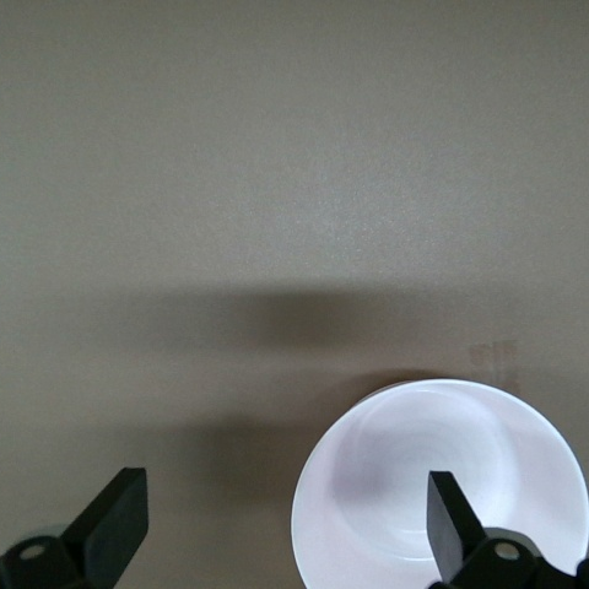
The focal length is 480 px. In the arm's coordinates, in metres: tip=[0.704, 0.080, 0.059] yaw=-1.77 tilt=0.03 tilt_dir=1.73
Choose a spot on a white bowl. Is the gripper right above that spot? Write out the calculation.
White bowl: at (360, 500)
Going straight down, the gripper lands at: (301, 412)
Error right in the picture ≈ 0.028 m
Error up in the picture ≈ -0.043 m
Picture right, in the arm's axes = (cos(yaw), sin(yaw)) = (cos(-1.77), sin(-1.77)) = (-0.198, -0.980)
Picture up, in the arm's axes = (-sin(yaw), cos(yaw)) = (0.980, -0.198)
Move = error right × picture right + error up × picture up = 0.028 × (-0.198, -0.980) + (-0.043) × (0.980, -0.198) = (-0.048, -0.019) m
Target = tip + move = (0.704, 0.080) + (-0.048, -0.019) = (0.656, 0.061) m
Length of the move = √((-0.048)² + (-0.019)²) = 0.052 m
Lined up (within 0.02 m)? 0.052 ≥ 0.02, so no
